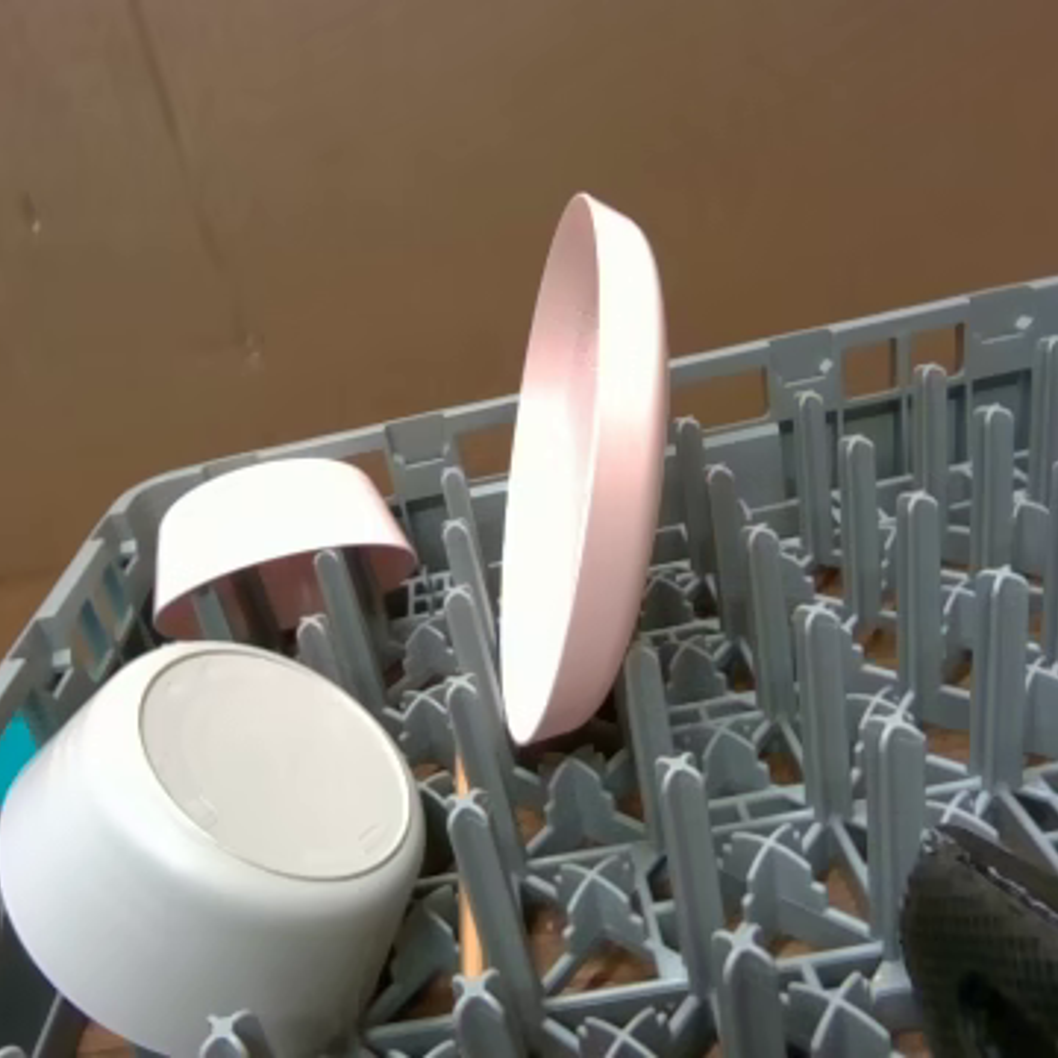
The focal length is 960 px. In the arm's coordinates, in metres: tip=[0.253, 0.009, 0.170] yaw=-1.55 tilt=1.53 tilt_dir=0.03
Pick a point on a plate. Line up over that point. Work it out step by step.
Plate: at (562, 468)
Going straight down, the gripper lands: below the picture
Gap right in the picture: about 0.028 m
Gap up in the picture: about 0.278 m
Picture right, in the arm's axes = (cos(yaw), sin(yaw)) = (cos(-1.55), sin(-1.55)) = (0.021, -1.000)
Picture up, in the arm's axes = (-sin(yaw), cos(yaw)) = (1.000, 0.021)
Move = gap right * picture right + gap up * picture up = 0.028 * (0.021, -1.000) + 0.278 * (1.000, 0.021) = (0.279, -0.022) m
Target = tip + move = (0.253, 0.009) + (0.279, -0.022) = (0.532, -0.013) m
Length of the move = sqrt(0.279^2 + (-0.022)^2) = 0.280 m
Lined up already (within 0.02 m)? 0.280 >= 0.02, so no
